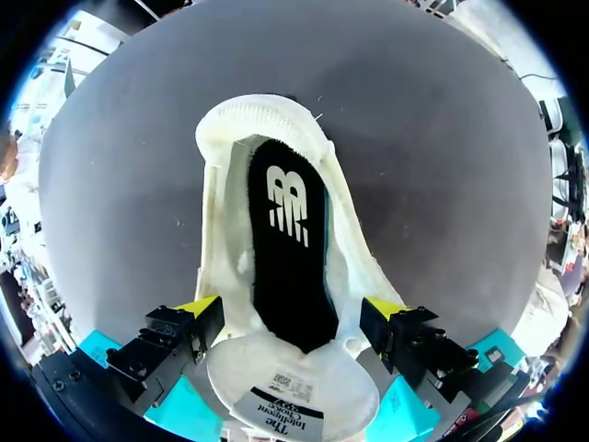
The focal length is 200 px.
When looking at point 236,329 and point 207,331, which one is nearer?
point 207,331

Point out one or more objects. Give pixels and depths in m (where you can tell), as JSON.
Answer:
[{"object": "tongue", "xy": [289, 392]}, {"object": "single black insole", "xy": [285, 249], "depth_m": 0.150}]

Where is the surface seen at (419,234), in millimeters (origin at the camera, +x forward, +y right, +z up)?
(179, 137, -10)

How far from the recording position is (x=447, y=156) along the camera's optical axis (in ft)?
0.519

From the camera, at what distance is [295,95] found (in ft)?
0.506

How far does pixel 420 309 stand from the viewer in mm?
71

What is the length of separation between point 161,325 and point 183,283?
168mm

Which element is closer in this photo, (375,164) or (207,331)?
(207,331)

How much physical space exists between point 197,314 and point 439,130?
266 millimetres

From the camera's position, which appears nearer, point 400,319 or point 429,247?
point 400,319

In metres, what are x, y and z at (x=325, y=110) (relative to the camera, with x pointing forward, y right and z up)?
(0.157, 0.030, 0.107)

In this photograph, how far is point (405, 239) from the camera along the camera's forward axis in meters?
0.181

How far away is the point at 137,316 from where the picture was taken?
0.744 ft

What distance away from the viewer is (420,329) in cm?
5.7

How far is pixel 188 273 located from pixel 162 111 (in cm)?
19.2

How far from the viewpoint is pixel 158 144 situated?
0.167 meters

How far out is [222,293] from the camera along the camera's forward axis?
11.0 centimetres

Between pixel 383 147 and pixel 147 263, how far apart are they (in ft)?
1.004
